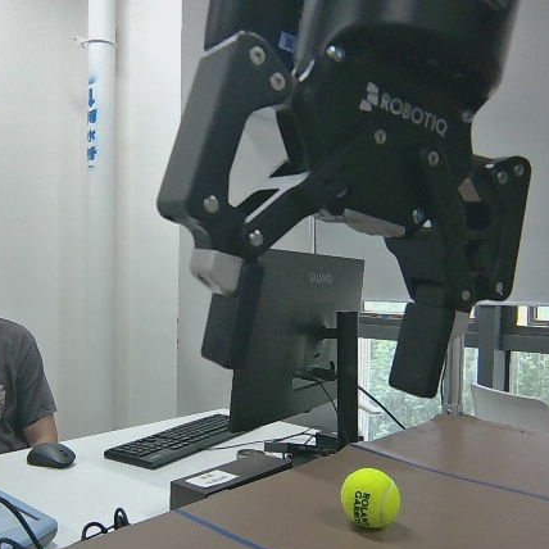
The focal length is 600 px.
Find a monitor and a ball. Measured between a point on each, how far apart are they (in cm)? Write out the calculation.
Monitor: at (272, 332), depth ≈ 106.9 cm
Ball: at (370, 494), depth ≈ 69.1 cm
Gap in the image plane ≈ 18.9 cm
Depth gap = 106.9 - 69.1 = 37.8 cm
Total distance = √(gap in the image plane² + depth gap²) = √(18.9² + 37.8²) = 42.3 cm
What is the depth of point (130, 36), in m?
2.458
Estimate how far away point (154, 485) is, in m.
1.119
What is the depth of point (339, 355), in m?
1.171
